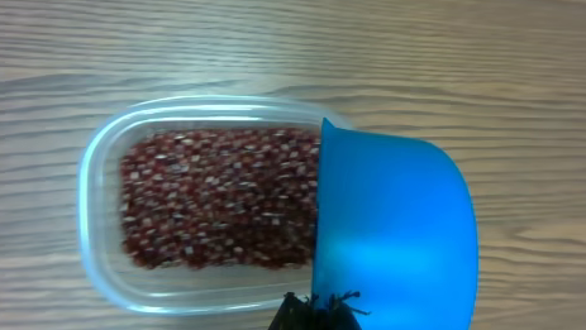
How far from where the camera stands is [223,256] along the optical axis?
0.867 feet

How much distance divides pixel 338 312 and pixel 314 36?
26.1cm

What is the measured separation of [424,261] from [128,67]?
0.25 metres

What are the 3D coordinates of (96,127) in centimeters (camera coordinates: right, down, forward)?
(-13.1, -2.5, 28.5)

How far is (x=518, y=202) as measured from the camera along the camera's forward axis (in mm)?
346

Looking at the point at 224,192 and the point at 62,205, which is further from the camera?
the point at 62,205

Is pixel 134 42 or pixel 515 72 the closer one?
pixel 134 42

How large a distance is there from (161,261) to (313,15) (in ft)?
0.67

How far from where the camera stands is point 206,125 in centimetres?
25.4

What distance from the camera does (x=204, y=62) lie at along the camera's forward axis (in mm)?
296

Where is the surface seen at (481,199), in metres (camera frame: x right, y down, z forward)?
(0.162, 0.029, 0.339)

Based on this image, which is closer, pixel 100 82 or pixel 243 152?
pixel 243 152

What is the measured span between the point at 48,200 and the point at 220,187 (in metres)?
0.12

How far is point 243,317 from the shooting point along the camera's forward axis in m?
0.31

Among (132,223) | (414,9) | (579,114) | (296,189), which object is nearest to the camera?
(132,223)

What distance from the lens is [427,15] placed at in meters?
0.33

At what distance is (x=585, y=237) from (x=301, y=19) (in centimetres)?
32.4

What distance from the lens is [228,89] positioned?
0.983ft

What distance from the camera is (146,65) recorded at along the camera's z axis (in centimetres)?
29.0

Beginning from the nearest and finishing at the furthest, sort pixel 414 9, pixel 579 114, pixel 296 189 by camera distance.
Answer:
pixel 296 189, pixel 414 9, pixel 579 114

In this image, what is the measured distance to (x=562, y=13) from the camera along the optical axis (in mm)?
350

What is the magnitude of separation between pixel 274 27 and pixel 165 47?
3.07 inches

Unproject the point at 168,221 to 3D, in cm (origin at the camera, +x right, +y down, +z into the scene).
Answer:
(-7.5, 3.5, 25.5)
